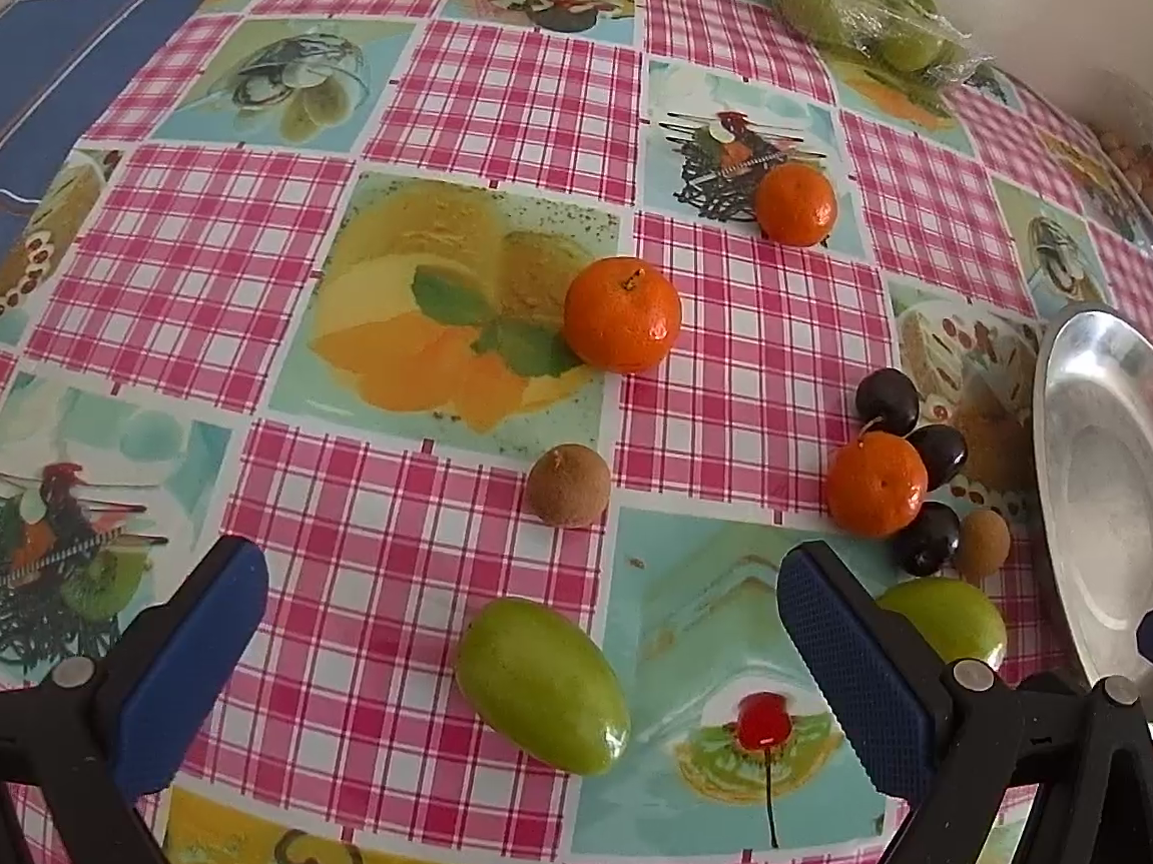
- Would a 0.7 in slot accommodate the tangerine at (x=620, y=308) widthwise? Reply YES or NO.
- NO
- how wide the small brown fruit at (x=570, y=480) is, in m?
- Probably around 0.025 m.
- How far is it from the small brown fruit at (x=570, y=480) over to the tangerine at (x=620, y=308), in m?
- Close to 0.056 m.
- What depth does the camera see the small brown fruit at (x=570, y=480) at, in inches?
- The small brown fruit at (x=570, y=480) sits about 6.9 in away.
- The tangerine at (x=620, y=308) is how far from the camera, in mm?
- Somewhere near 192 mm.
